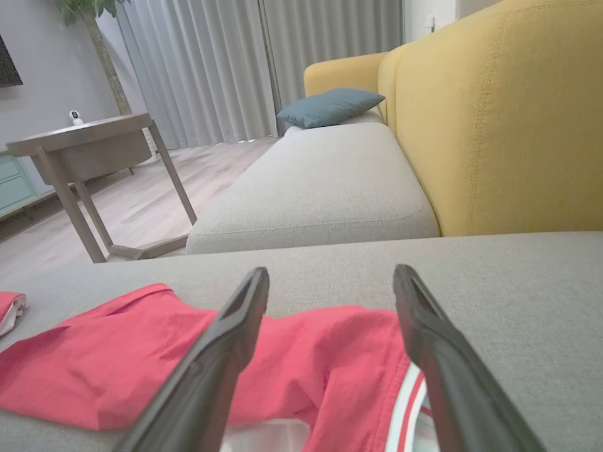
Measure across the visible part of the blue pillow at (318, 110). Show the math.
Real size ≈ 53.4 cm
Endpoints: (285, 121), (376, 93)
Size in pixels = √((376 - 285)² + (121 - 93)²) = 95 px
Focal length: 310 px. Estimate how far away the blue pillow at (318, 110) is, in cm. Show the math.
Depth = focal length × real size / size in pixels = 310 × 53.4 / 95 = 174.3 cm
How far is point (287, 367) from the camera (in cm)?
19.0
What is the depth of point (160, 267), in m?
0.486
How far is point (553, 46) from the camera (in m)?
0.399
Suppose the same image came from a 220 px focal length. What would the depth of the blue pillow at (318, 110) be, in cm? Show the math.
Depth = focal length × real size / size in pixels = 220 × 53.4 / 95 = 123.7 cm
